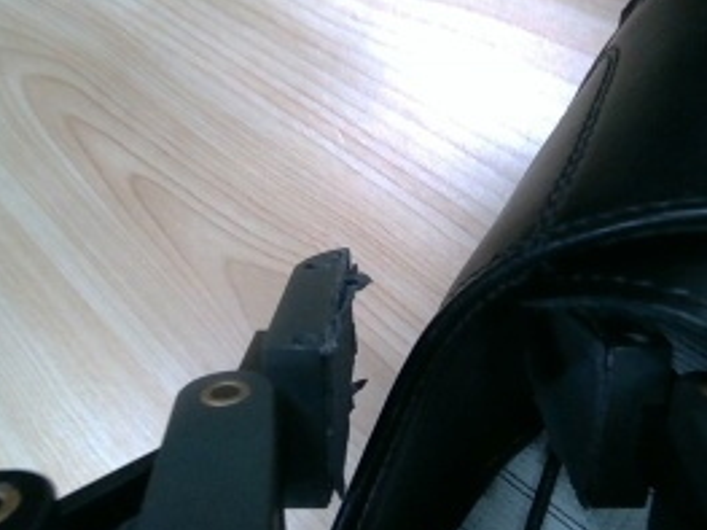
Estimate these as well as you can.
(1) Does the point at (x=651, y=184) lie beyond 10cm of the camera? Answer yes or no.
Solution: No.
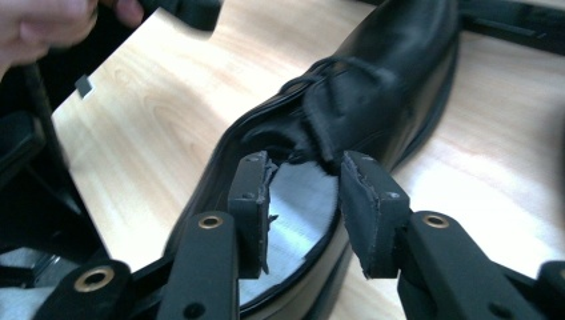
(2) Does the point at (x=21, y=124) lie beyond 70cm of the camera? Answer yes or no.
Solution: No.
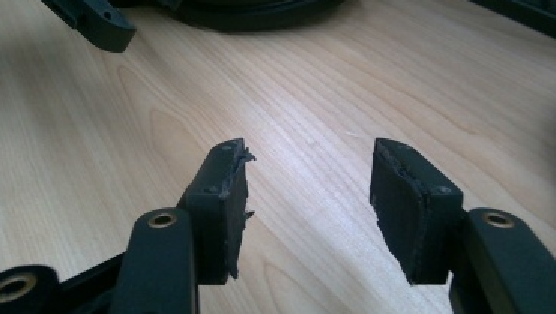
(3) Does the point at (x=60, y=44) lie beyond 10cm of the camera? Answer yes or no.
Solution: Yes.
